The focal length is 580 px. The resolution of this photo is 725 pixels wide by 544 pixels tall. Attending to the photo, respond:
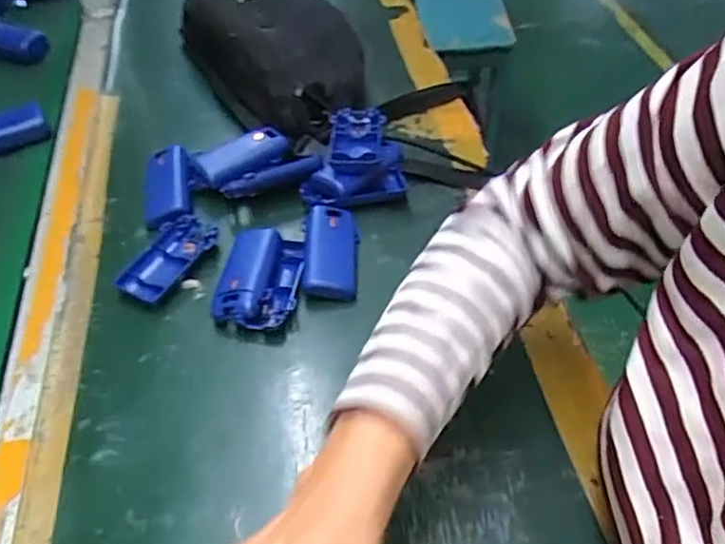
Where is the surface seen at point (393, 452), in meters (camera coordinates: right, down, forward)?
(0.013, 0.078, 0.245)

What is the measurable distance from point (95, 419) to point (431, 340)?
0.853ft

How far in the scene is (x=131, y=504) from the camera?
358mm

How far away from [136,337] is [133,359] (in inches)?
0.80

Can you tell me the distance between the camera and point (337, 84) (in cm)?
63.7

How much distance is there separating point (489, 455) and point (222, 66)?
52.2 cm

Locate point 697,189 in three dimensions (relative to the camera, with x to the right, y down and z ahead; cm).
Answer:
(14.9, -3.6, 27.0)

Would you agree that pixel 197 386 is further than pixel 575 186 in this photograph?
Yes

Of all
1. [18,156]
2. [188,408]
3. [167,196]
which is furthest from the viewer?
[18,156]

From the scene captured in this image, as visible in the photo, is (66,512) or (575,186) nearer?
(575,186)

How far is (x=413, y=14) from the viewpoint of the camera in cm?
82.7

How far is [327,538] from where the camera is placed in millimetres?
218

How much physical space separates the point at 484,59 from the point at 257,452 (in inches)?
57.11

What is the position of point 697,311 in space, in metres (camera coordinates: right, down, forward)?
(0.146, 0.018, 0.259)

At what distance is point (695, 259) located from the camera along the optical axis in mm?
258

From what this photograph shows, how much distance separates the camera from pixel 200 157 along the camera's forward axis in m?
0.569

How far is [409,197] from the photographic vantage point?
548 mm

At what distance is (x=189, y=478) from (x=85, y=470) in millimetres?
70

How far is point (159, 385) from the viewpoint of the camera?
42.0 centimetres

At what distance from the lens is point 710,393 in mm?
255

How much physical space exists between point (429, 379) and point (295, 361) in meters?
0.184

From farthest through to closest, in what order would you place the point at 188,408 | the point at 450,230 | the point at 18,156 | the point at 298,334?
1. the point at 18,156
2. the point at 298,334
3. the point at 188,408
4. the point at 450,230

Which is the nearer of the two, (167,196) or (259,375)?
(259,375)
